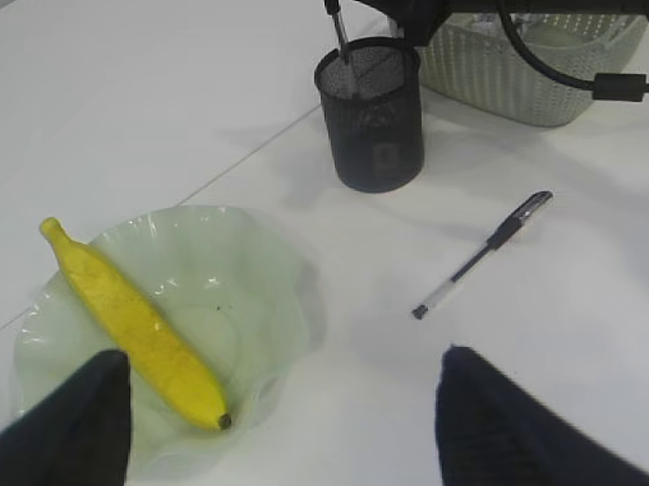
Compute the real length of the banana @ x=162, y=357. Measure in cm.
Approximately 19.7 cm
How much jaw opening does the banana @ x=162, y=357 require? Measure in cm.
Approximately 3.7 cm
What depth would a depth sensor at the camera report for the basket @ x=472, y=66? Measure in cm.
Approximately 55.3 cm
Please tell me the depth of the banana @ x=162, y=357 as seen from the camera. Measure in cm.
Approximately 45.0 cm
